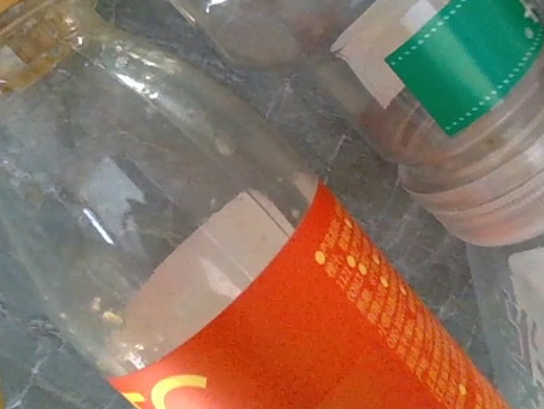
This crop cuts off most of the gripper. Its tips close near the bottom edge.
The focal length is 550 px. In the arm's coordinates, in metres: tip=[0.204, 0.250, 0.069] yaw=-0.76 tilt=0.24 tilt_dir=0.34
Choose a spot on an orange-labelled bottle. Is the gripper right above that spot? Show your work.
Orange-labelled bottle: pixel (339, 385)
Where the gripper would land: (276, 390)
Error right in the image ≈ 0.011 m
Error up in the image ≈ 0.002 m
Image right, in the arm's axes = (cos(yaw), sin(yaw)) = (cos(-0.76), sin(-0.76)) = (0.725, -0.689)
Image up, in the arm's axes = (-sin(yaw), cos(yaw)) = (0.689, 0.725)
Move = error right * image right + error up * image up = 0.011 * (0.725, -0.689) + 0.002 * (0.689, 0.725) = (0.009, -0.006) m
Goal = tip + move = (0.204, 0.250) + (0.009, -0.006) = (0.213, 0.244) m
Distance to move = sqrt(0.009^2 + (-0.006)^2) = 0.011 m
Lined up (within 0.02 m)? 0.011 < 0.02, so yes
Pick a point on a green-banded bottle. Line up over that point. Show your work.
Green-banded bottle: pixel (466, 44)
Where the gripper would land: (276, 390)
Error right in the image ≈ 0.035 m
Error up in the image ≈ 0.057 m
Image right, in the arm's axes = (cos(yaw), sin(yaw)) = (cos(-0.76), sin(-0.76)) = (0.725, -0.689)
Image up, in the arm's axes = (-sin(yaw), cos(yaw)) = (0.689, 0.725)
Move = error right * image right + error up * image up = 0.035 * (0.725, -0.689) + 0.057 * (0.689, 0.725) = (0.065, 0.017) m
Goal = tip + move = (0.204, 0.250) + (0.065, 0.017) = (0.269, 0.267) m
Distance to move = sqrt(0.065^2 + 0.017^2) = 0.067 m
Lined up already (within 0.02 m)? 0.067 >= 0.02, so no
